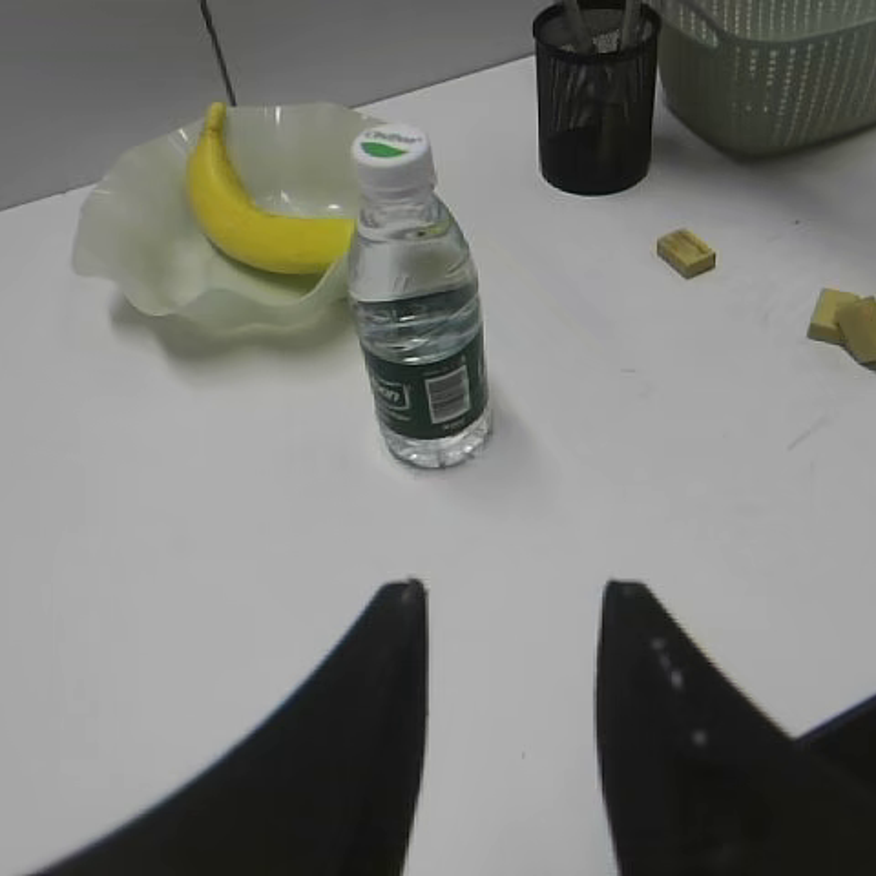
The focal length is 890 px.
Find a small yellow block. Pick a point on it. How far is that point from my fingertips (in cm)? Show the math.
Where the fingertips would meet: at (510, 669), depth ≈ 12.0 cm
Small yellow block: at (677, 247), depth ≈ 54.8 cm
Forward = object depth - fingertip depth = 54.8 - 12.0 = 42.8 cm
Right of the fingertips ≈ 11.2 cm
Down from the fingertips ≈ -13.1 cm
Distance = √(forward² + right² + down²) = √(42.8² + 11.2² + (-13.1)²) = 46.1 cm
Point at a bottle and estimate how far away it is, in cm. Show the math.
Position in the image: (409, 263)
Edge pixels: (353, 303), (476, 289)
Size in pixels = √((476 - 353)² + (303 - 289)²) = 124 px
Real size ≈ 5.4 cm
Distance = focal length × real size / size in pixels = 890 × 5.4 / 124 = 38.8 cm
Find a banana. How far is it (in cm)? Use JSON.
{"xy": [283, 245], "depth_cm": 53.5}
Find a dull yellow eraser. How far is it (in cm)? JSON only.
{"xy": [867, 336], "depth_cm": 47.1}
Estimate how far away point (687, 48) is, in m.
0.610
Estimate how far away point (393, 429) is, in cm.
43.8
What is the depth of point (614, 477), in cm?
44.3
